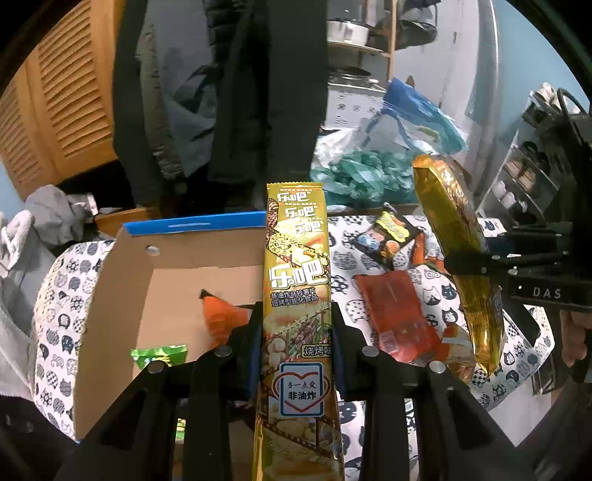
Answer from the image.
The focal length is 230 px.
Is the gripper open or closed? The gripper is partly open, with its jaws on either side of a long golden packet.
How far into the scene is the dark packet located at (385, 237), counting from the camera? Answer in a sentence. Its depth is about 35cm.
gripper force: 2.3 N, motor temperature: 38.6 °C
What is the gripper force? The gripper force is 2.3 N.
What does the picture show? A black gripper holds a long golden snack packet over a table with a cardboard box and other colourful packets, while another gripper on the right holds a shiny gold packet, in a cluttered room with hanging clothes.
